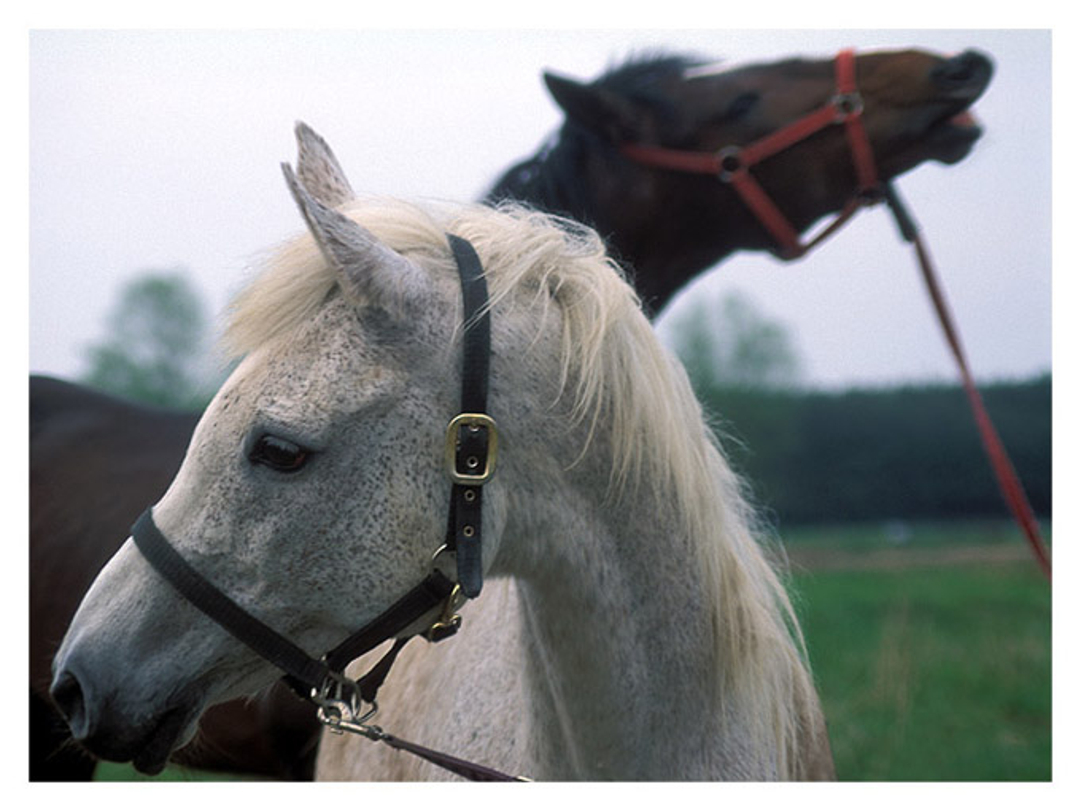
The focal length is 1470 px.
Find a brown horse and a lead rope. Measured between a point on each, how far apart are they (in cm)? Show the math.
Brown horse: at (563, 178), depth ≈ 205.0 cm
Lead rope: at (970, 390), depth ≈ 180.5 cm
Offset across the image ≈ 57.9 cm
Depth offset = 205.0 - 180.5 = 24.5 cm
Distance = √(offset across the image² + depth offset²) = √(57.9² + 24.5²) = 62.9 cm
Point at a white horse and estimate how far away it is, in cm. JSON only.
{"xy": [366, 520], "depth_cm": 133.3}
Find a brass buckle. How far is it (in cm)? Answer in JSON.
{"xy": [479, 465], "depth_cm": 134.3}
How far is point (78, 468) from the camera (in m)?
2.054
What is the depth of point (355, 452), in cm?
133.0
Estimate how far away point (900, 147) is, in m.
2.015
